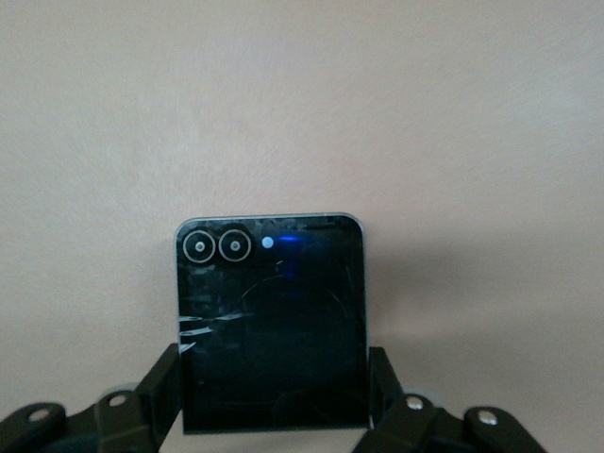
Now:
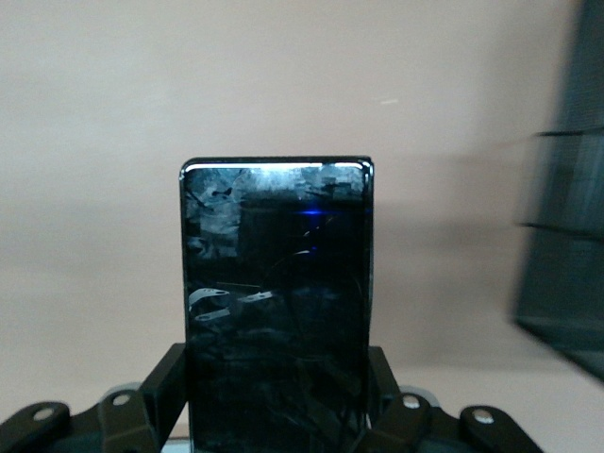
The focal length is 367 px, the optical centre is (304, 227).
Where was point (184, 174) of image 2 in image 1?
moved
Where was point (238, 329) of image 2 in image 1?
moved
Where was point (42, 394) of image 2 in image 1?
out of view
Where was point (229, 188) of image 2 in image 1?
moved
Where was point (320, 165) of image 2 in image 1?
moved
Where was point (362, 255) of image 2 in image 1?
moved
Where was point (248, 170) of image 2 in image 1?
moved
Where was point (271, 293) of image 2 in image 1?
moved
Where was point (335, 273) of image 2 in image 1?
moved
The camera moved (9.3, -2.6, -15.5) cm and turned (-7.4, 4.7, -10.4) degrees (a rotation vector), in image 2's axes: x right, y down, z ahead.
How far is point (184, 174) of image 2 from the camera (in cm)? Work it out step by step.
Same point in image 1: it moved, so can't triangulate
Depth ≈ 13.0 cm
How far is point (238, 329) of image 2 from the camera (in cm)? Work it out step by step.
Same point in image 1: it moved, so can't triangulate
Depth ≈ 13.7 cm
